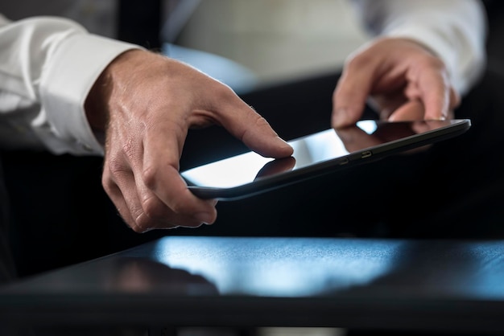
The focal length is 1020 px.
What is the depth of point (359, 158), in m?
0.722
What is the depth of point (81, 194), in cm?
108.7
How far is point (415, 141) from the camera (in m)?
0.760
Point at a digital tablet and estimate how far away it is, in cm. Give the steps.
Position in the image: (316, 157)
Edges: (190, 186), (468, 119)
Size in pixels = √((468 - 190)² + (186 - 119)²) = 286 px
Actual size ≈ 21.0 cm
Depth = focal length × actual size / size in pixels = 1020 × 21.0 / 286 = 74.9 cm
